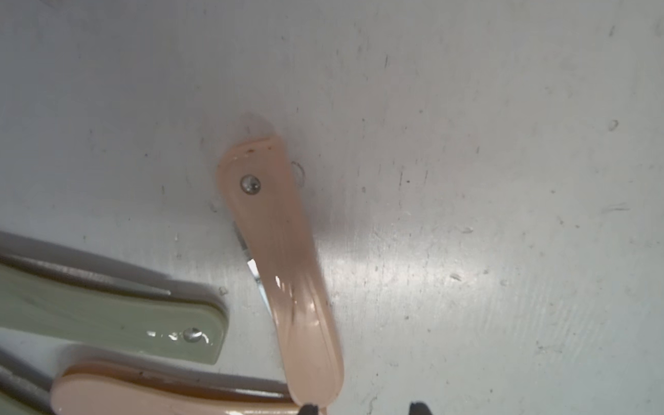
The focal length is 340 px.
Compared with the spot at (x=525, y=310), is the spot at (x=129, y=192) farther from the camera?
No.
What distance separates the spot at (x=525, y=310) from the spot at (x=129, y=192), in meters? Just the number.
0.16
please estimate depth for the spot at (x=477, y=165)
In meters, please. Just the number.
0.12
Tell me the distance between the spot at (x=656, y=371) and the spot at (x=115, y=183). In meters, please. Just the number.
0.26
What is the true 3D distance from the spot at (x=137, y=15) to the spot at (x=477, y=165), in meters? Just the number.
0.11
